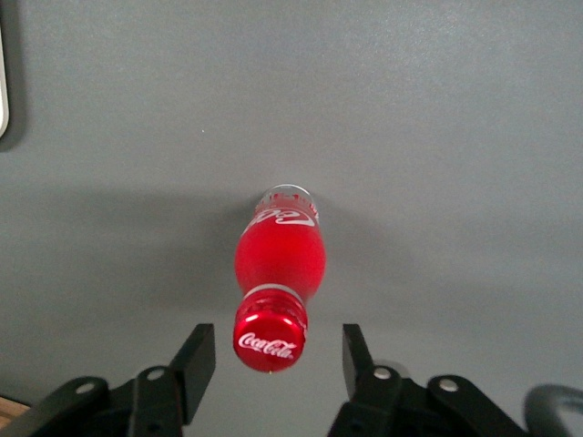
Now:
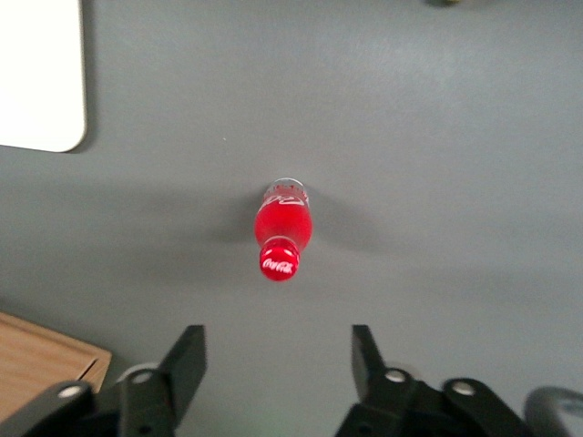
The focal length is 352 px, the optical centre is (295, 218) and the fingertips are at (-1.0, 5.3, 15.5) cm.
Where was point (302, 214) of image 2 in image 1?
[311, 241]
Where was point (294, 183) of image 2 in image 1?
[299, 192]
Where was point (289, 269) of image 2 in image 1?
[287, 354]
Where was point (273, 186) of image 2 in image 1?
[270, 194]
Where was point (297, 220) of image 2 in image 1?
[304, 251]
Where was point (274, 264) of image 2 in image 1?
[260, 343]
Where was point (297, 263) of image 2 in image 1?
[302, 337]
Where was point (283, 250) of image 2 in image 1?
[276, 317]
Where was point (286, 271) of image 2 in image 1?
[284, 353]
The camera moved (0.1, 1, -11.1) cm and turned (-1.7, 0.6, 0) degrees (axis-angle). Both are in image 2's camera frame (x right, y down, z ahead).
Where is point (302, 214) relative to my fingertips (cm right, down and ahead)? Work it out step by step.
Same point in image 1: (311, 241)
Lens distortion: small
Without the rotation = (311, 241) rotated by (1.7, -0.6, 0) degrees = (307, 231)
Parallax in y = 231 − 214 = 17 px
Pixels from centre = 231 − 218 = 13 px
Depth = (focal length × move down − pixels from centre × move ahead) / parallax = (352 × 1 − 13 × (-11.1)) / 17 = (352 − (-144.3)) / 17 = 496.3 / 17 = 29.2 cm
Right of the camera = (x − centre x) × depth / focal length = (302 − 295) × 29.2 / 352 = 0.6 cm
Down from the camera = (y − centre y) × depth / focal length = (214 − 218) × 29.2 / 352 = -0.3 cm
Offset = (right, down, depth) − fingertips = (0.6, -0.3, 29.2) − (-1.0, 5.3, 15.5) = (1.6, -5.6, 13.7) cm
Between the fingers? no
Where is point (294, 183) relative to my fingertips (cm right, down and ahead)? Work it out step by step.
Same point in image 1: (299, 192)
Lens distortion: small
Without the rotation = (299, 192) rotated by (1.7, -0.6, 0) degrees = (295, 181)
Parallax in y = 181 − 183 = -2 px, too small to triangulate
Depth ≈ 39.6 cm
Right of the camera = (x − centre x) × depth / focal length = (294 − 295) × 39.6 / 352 = -0.1 cm
Down from the camera = (y − centre y) × depth / focal length = (183 − 218) × 39.6 / 352 = -3.9 cm
Offset = (right, down, depth) − fingertips = (-0.1, -3.9, 39.6) − (-1.0, 5.3, 15.5) = (0.9, -9.2, 24.1) cm
Between the fingers? no
